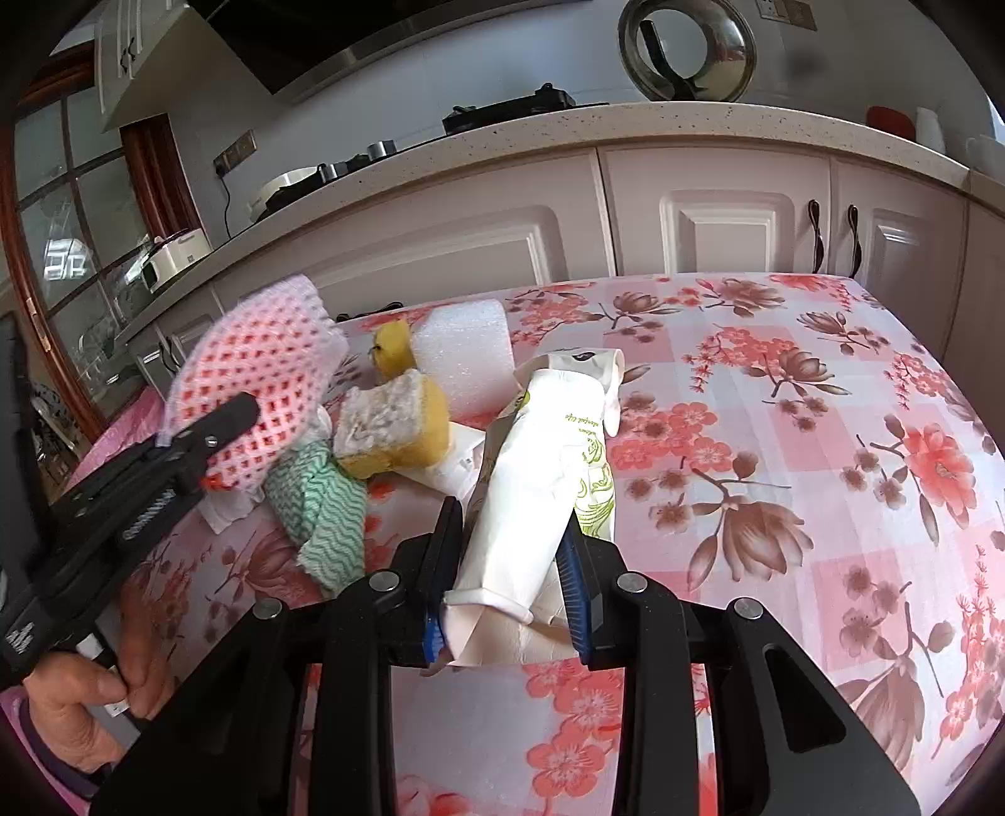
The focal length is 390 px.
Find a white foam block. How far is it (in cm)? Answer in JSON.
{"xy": [462, 346], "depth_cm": 24.2}
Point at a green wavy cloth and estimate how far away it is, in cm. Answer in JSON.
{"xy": [319, 503], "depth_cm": 18.9}
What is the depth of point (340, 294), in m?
0.552
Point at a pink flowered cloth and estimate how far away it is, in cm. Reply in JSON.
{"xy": [797, 457], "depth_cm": 17.4}
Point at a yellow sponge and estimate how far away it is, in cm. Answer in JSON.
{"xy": [392, 426], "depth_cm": 20.1}
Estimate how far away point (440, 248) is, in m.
0.470
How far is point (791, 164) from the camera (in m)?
0.278
